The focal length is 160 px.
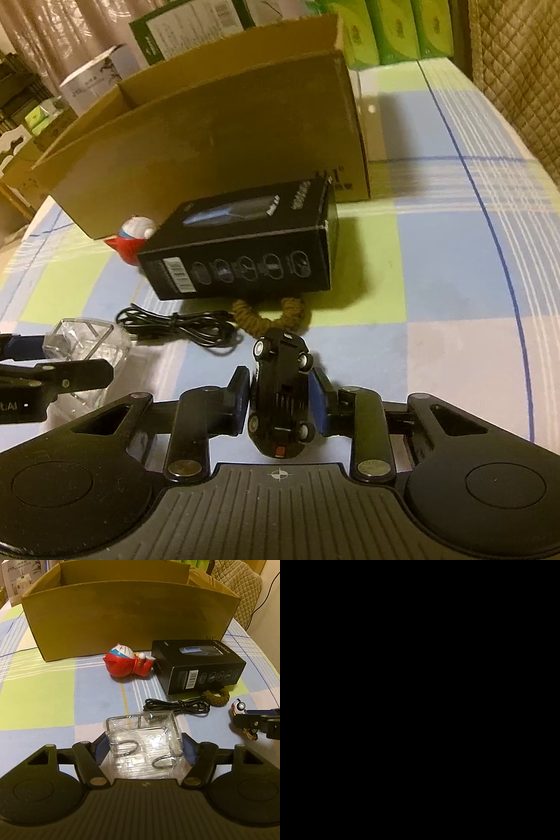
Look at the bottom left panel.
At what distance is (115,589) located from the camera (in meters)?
0.16

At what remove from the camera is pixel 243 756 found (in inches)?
2.94

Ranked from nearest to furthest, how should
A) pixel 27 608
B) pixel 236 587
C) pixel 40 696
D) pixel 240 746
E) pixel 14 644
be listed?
pixel 240 746 → pixel 27 608 → pixel 40 696 → pixel 14 644 → pixel 236 587

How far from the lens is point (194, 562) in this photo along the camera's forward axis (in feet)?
1.31

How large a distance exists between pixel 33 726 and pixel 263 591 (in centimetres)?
114.2

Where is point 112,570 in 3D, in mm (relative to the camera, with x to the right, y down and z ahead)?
(-69, -301, 281)

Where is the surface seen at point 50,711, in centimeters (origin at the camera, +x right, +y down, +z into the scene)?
(-12.3, 1.6, 19.6)

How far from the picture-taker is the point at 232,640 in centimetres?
33.0

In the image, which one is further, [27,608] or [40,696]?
[40,696]

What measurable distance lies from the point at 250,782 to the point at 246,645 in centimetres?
40.2

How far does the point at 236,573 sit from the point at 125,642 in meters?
0.76

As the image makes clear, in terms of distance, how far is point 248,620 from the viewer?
72.8 cm

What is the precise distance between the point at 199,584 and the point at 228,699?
0.27m

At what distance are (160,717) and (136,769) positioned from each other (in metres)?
0.06

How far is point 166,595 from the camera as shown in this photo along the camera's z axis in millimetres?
177

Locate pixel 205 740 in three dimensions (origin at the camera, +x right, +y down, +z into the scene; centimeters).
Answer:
(8.6, 5.4, 19.5)

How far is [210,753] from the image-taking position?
0.08 meters

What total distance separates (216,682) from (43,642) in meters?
0.27

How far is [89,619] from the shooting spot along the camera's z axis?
191 millimetres

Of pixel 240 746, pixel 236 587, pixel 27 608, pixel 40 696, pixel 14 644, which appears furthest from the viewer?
pixel 236 587

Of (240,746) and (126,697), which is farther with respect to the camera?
(126,697)

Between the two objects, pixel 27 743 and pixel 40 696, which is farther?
pixel 40 696

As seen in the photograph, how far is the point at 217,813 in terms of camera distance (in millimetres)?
40
